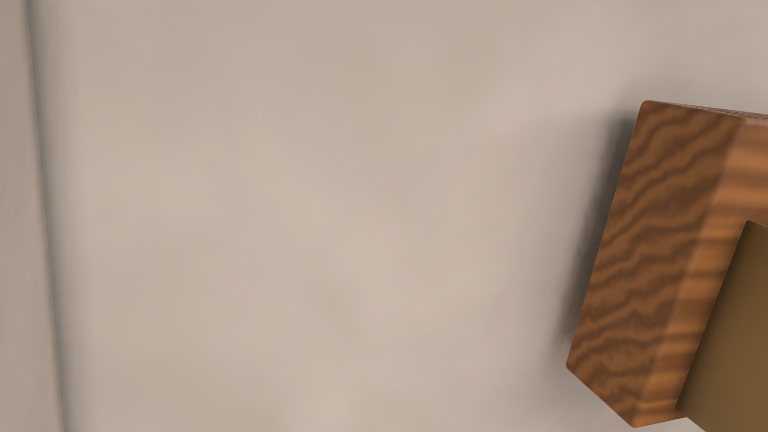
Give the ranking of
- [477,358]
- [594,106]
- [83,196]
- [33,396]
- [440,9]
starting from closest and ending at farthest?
[33,396] < [83,196] < [440,9] < [594,106] < [477,358]

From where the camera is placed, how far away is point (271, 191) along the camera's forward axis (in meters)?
0.708

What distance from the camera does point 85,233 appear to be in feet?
2.102

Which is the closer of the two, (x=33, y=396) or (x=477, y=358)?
(x=33, y=396)

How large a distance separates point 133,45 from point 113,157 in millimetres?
137

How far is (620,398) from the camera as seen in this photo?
0.830 metres

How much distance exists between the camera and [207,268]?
714mm

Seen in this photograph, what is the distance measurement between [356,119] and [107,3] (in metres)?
0.325

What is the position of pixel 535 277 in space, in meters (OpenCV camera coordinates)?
(0.283, 0.115, 0.947)

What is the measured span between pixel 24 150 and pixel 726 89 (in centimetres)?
111.9

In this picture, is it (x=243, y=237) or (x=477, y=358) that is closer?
(x=243, y=237)

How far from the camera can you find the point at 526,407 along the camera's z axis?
3.505 feet

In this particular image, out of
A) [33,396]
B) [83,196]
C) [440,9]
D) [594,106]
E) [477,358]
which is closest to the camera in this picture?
[33,396]

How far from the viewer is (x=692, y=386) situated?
79.9 cm

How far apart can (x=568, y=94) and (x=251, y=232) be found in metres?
0.550

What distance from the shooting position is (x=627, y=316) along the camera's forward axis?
2.681ft

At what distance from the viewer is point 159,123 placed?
0.627 m

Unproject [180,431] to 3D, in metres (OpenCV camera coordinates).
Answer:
(-0.317, 0.335, 0.789)

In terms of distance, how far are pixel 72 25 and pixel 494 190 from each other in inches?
24.52

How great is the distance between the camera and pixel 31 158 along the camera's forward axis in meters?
0.557

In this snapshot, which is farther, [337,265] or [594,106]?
[594,106]

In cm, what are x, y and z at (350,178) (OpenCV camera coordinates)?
(-4.9, -5.5, 74.4)

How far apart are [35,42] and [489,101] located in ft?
1.935
